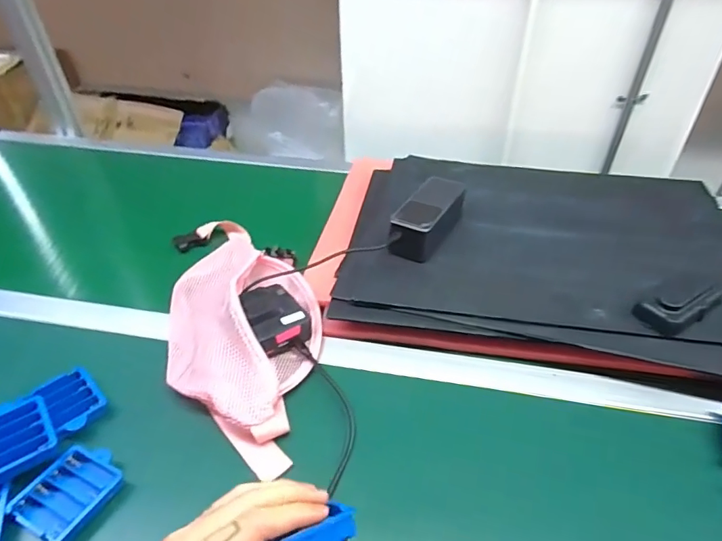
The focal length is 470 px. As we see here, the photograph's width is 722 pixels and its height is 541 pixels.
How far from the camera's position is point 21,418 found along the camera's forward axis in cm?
43.1

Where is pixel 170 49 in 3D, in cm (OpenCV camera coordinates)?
(-59.7, -68.7, 157.1)

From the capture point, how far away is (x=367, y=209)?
70.3 centimetres

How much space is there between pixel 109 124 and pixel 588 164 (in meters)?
1.327

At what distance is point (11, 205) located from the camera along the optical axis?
1398mm

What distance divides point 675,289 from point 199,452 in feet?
1.787

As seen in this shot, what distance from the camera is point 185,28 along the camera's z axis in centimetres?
154.2

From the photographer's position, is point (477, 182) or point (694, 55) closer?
point (477, 182)

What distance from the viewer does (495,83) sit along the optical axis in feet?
3.339

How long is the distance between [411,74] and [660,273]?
0.723m

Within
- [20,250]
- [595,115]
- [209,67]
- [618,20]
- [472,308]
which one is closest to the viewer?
[472,308]

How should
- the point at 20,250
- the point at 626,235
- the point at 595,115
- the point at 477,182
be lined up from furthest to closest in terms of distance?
the point at 20,250
the point at 595,115
the point at 477,182
the point at 626,235

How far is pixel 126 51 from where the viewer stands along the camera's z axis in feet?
5.189

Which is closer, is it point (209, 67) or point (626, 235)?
point (626, 235)

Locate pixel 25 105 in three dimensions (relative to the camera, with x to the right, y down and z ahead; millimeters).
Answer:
(-984, -479, 1467)

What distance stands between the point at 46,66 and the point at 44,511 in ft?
2.607

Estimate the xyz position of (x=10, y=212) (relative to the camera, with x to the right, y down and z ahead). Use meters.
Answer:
(-1.009, -0.160, 1.414)

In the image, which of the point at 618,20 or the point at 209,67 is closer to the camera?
the point at 618,20

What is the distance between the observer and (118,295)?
1.540m

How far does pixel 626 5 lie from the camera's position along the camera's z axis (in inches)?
34.74

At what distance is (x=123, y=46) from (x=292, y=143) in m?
0.652

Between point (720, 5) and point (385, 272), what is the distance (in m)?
0.838

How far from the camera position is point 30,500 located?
390 millimetres
